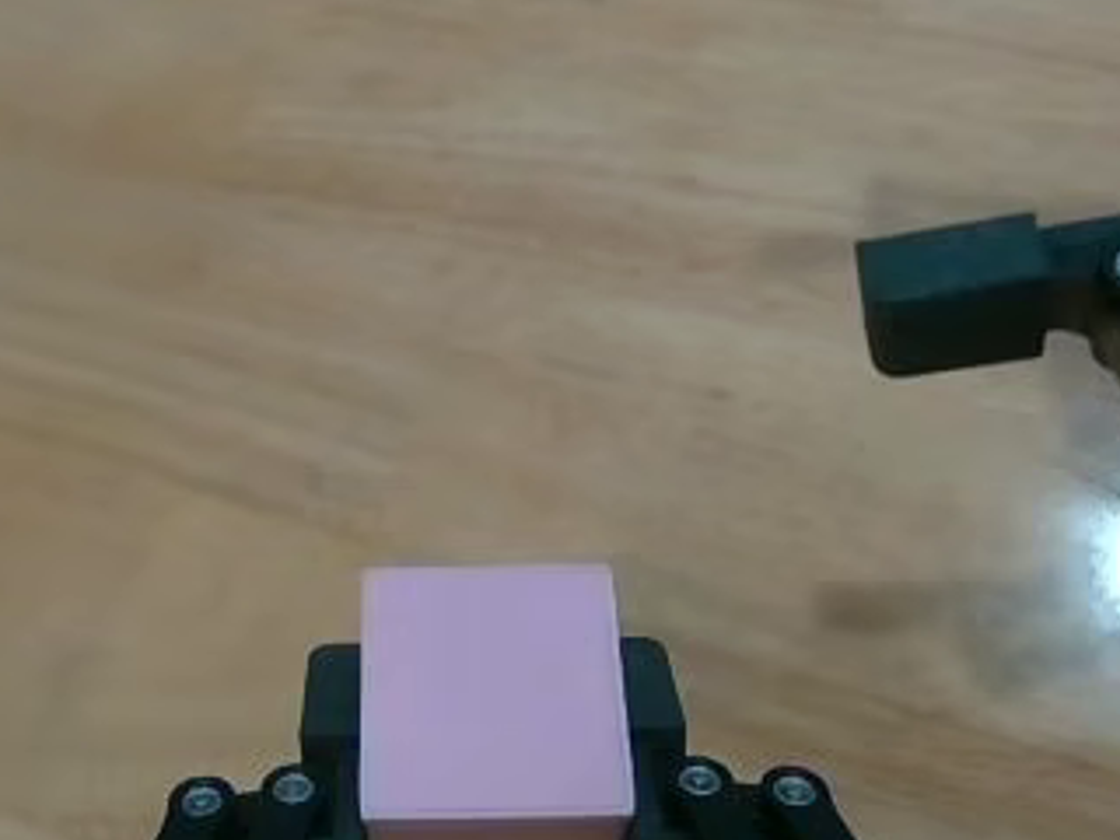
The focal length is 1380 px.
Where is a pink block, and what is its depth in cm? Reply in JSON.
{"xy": [498, 775], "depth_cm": 14.4}
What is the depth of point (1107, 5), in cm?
34.0
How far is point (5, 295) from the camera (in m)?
0.343
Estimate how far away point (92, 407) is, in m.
0.317
